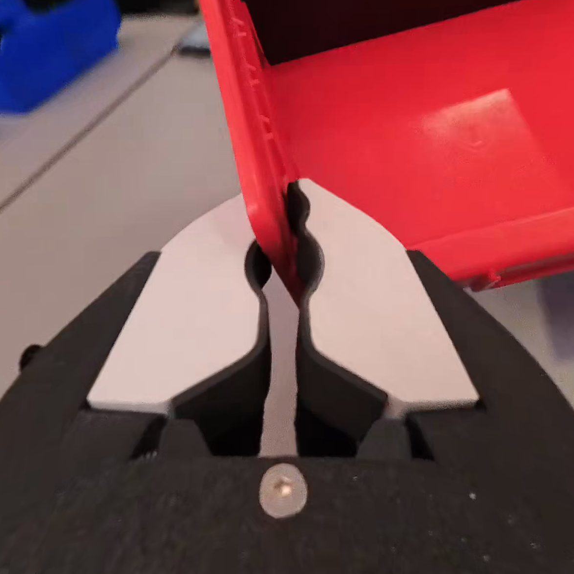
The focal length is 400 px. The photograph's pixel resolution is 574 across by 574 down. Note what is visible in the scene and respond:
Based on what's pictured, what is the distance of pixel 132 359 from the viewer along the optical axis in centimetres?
7.3

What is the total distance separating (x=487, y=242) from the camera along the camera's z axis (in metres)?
0.126

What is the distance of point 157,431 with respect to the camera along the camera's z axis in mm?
66

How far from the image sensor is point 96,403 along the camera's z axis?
0.067m

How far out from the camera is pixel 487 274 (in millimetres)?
131

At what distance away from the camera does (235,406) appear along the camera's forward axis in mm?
76

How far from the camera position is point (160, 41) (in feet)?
2.212

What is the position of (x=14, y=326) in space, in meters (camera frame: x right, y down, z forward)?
(-0.216, 0.025, 0.326)

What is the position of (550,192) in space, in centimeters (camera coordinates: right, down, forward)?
(12.6, -4.8, 18.2)

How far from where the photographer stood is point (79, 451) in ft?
0.204

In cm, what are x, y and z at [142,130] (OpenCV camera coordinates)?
(-18.7, -20.8, 48.3)

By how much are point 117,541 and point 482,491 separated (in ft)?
0.143

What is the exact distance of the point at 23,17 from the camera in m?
0.675
